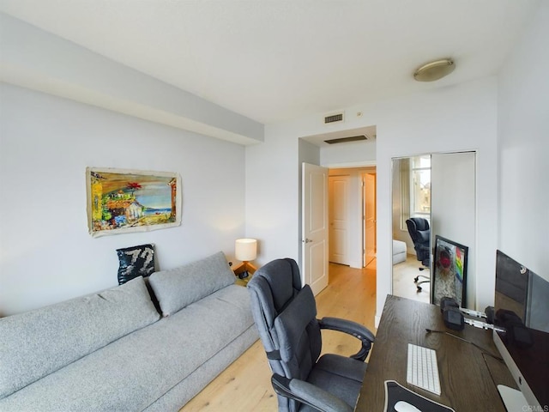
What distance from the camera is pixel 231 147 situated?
134 inches

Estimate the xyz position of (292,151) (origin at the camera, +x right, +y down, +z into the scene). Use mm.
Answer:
(250, -738, 3201)

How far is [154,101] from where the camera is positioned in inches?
82.3

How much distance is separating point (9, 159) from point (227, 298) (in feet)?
6.73

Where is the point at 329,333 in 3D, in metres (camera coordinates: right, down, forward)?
(0.60, 1.38, 2.57)

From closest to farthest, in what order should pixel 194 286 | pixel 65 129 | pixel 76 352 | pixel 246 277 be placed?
pixel 76 352, pixel 65 129, pixel 194 286, pixel 246 277

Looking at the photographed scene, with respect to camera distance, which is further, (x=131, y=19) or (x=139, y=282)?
(x=139, y=282)

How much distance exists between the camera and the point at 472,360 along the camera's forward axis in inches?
43.2

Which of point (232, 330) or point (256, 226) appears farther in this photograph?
point (256, 226)

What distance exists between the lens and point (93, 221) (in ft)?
6.77

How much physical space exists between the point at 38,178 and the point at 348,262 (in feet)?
15.7

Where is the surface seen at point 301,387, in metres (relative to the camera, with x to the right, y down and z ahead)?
(0.12, 0.79, 1.03)

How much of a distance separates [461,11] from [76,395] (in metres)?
3.08

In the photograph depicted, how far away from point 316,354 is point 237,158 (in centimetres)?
274

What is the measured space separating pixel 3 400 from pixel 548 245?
2.93 metres

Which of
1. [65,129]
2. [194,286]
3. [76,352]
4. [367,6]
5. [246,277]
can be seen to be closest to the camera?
[367,6]

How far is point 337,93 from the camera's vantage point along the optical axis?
2.43m

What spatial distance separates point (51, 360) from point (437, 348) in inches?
88.2

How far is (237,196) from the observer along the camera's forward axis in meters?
3.52

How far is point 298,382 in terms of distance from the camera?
3.49ft

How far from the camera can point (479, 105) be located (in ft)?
6.86

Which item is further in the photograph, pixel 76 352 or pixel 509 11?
pixel 76 352

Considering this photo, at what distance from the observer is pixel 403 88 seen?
90.9 inches
